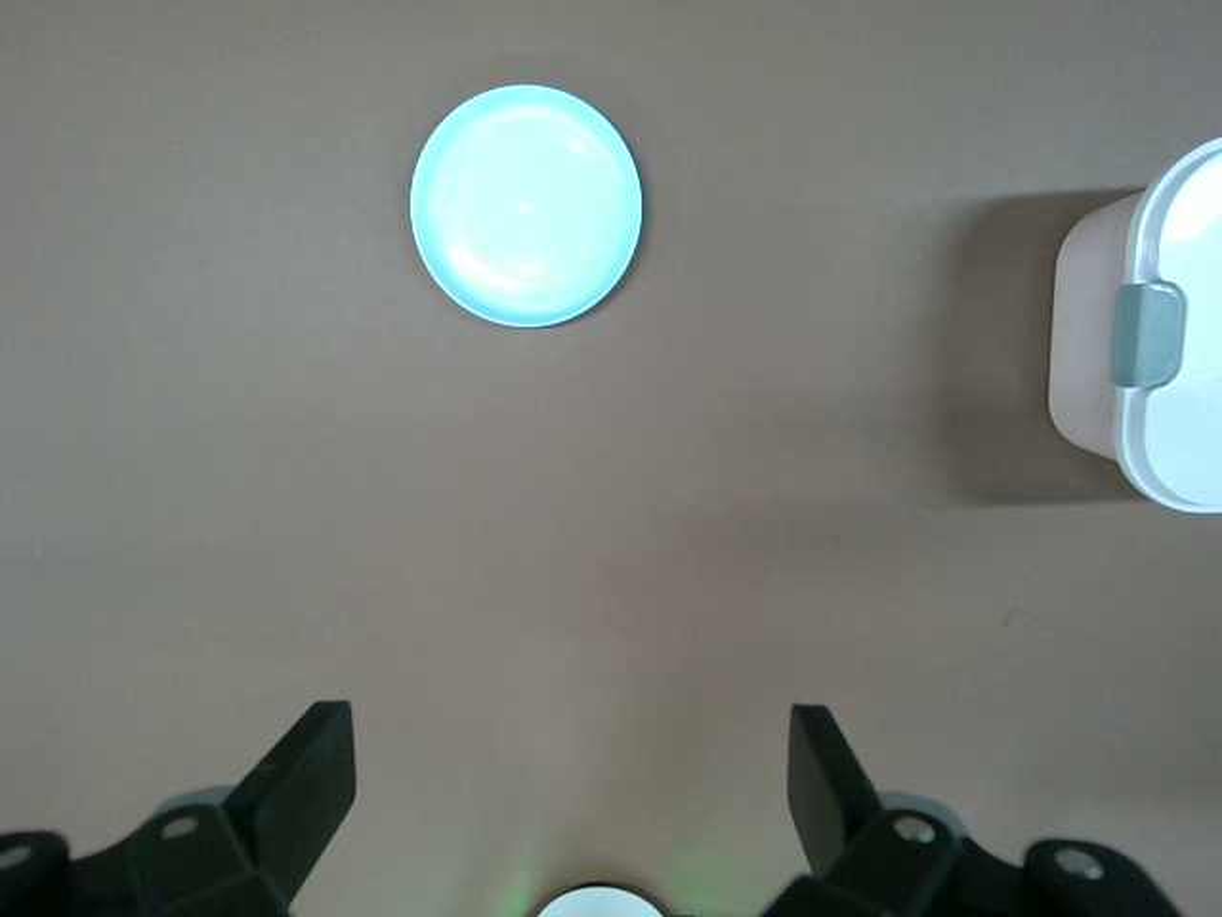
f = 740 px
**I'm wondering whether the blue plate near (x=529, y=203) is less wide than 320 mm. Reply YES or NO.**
YES

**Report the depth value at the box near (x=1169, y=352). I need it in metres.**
around 0.463 m

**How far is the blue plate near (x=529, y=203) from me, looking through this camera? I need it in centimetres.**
around 60.0 cm

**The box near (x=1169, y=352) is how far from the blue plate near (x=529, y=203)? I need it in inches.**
around 18.3 in

